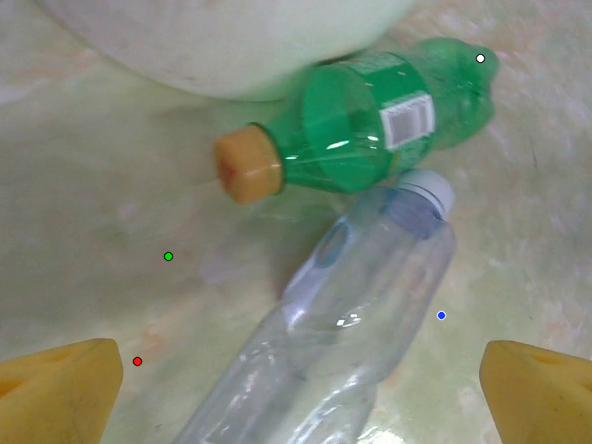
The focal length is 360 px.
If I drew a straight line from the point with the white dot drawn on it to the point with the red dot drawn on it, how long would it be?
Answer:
0.219 metres
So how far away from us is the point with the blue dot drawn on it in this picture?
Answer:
0.215 metres
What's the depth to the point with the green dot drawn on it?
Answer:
0.164 metres
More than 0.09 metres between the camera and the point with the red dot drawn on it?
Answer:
Yes
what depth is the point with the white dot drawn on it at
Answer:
0.188 metres
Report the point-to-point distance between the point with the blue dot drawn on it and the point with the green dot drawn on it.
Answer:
0.158 metres
